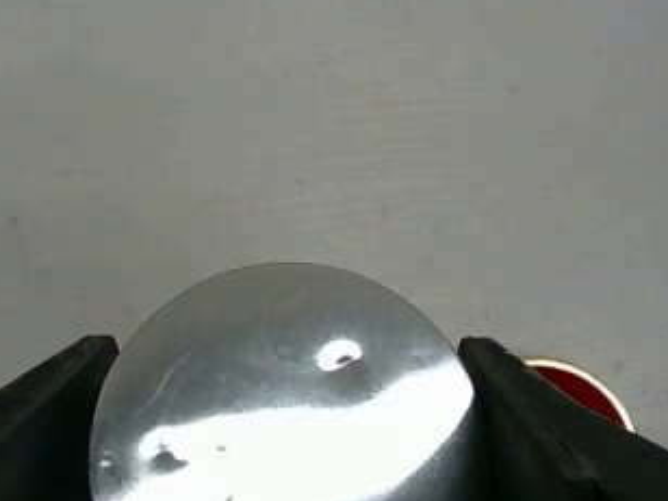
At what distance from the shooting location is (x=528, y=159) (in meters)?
0.324

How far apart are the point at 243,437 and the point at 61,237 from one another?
189 millimetres

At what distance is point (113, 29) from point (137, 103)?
0.113 feet

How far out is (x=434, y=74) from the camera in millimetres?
333

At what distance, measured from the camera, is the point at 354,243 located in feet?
0.983

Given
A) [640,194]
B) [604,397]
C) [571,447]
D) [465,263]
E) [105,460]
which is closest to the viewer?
[571,447]

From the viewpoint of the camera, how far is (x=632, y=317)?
30.3cm

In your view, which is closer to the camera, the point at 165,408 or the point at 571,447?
the point at 571,447

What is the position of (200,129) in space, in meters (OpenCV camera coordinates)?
(-0.049, -0.044, 0.310)

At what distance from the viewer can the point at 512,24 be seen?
0.349m

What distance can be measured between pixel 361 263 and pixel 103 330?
0.297 feet

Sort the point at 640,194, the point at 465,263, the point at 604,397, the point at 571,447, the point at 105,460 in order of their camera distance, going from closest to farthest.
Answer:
the point at 571,447, the point at 105,460, the point at 604,397, the point at 465,263, the point at 640,194

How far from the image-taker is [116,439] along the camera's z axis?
0.382 ft

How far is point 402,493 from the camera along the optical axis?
11.7 centimetres

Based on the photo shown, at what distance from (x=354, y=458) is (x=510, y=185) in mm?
217

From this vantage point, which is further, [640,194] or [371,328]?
[640,194]

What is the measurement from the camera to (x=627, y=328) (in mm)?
301

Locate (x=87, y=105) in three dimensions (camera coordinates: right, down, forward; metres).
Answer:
(-0.090, -0.053, 0.308)

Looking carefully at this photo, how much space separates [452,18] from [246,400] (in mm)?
261

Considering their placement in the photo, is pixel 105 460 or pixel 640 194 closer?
pixel 105 460

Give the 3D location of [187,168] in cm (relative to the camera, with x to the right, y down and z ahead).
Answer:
(-5.3, -2.9, 30.3)

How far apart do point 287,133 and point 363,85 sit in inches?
1.47

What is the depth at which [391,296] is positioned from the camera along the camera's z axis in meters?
0.132
